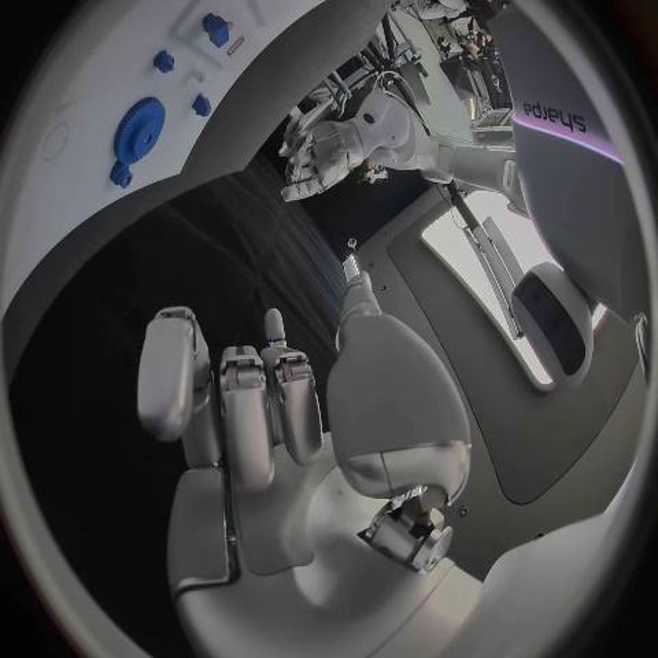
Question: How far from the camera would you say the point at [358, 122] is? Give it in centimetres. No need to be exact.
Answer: 23cm

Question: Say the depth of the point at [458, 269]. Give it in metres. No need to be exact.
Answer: 1.60m

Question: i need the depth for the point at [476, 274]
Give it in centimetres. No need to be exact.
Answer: 141cm

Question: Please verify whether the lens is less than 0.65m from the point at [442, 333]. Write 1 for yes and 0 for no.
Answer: 0

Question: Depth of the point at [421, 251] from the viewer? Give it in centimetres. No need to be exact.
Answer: 212cm

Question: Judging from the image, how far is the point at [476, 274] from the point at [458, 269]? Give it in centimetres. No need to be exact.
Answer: 22cm

